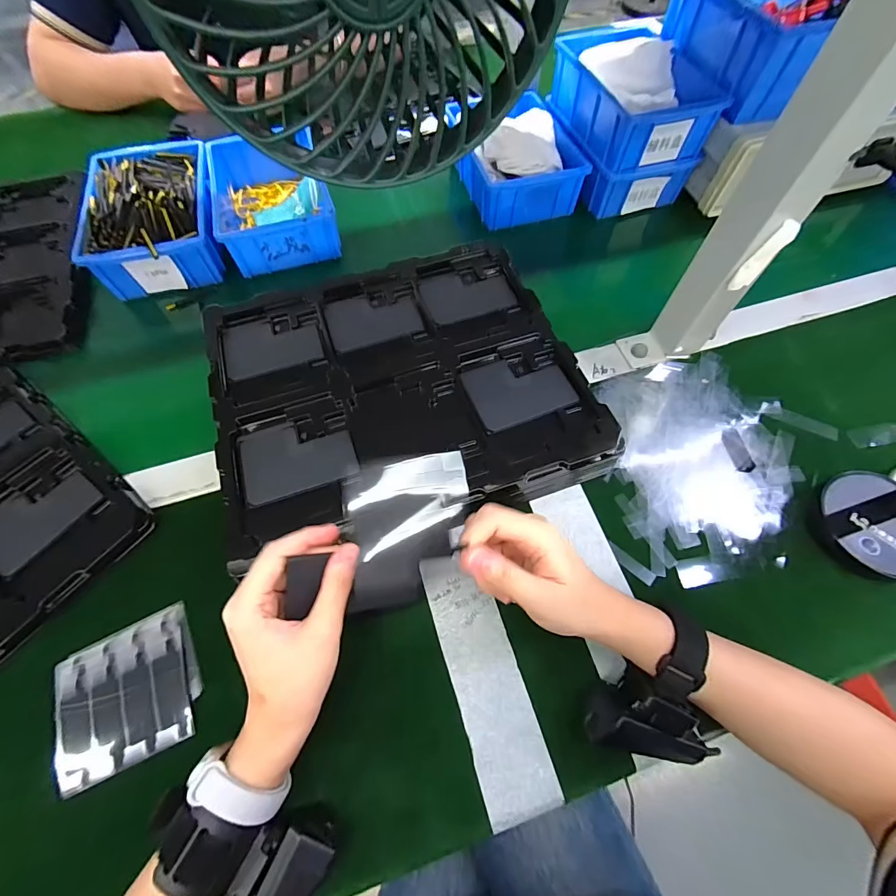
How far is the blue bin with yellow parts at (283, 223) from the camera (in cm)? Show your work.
Edges: (244, 141), (244, 277)
True size ≈ 17.5 cm
Size in the image = 277 - 141 = 136 px
Focal length ≈ 420 px
Distance = focal length · true size / size in the image = 420 · 17.5 / 136 = 54.0 cm
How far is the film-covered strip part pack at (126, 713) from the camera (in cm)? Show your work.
Edges: (182, 603), (61, 798)
True size ≈ 16.8 cm
Size in the image = √((182 - 61)² + (798 - 603)²) = 229 px
Distance = focal length · true size / size in the image = 420 · 16.8 / 229 = 30.8 cm
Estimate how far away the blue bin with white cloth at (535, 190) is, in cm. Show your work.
Edges: (509, 114), (577, 202)
True size ≈ 15.2 cm
Size in the image = √((577 - 509)² + (202 - 114)²) = 111 px
Distance = focal length · true size / size in the image = 420 · 15.2 / 111 = 57.5 cm
